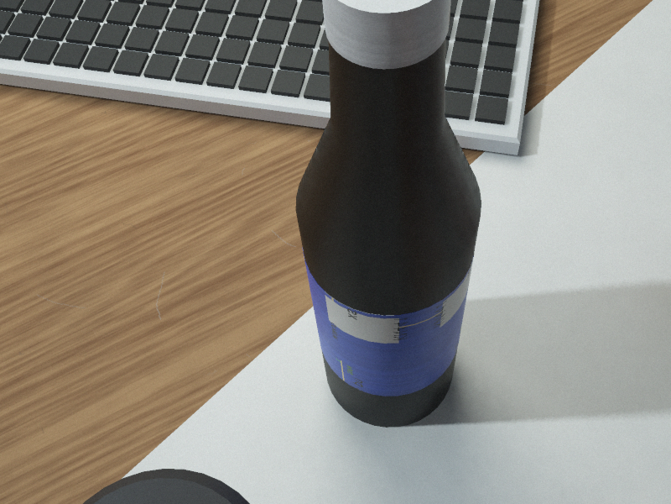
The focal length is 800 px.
Of the point at (117, 428) and the bottle @ (388, 212), the one nearer the lens is the bottle @ (388, 212).
The point at (217, 373) sits 0.38 m from the camera.
Taking depth into account, the bottle @ (388, 212) and the point at (163, 386) are 0.20 m apart.
The distance between the lens and the point at (292, 247) is 0.41 m.
Seen from the camera, the point at (163, 386) lies at a depth of 0.38 m.
By my estimate, the point at (382, 228) is 0.23 m from the camera.
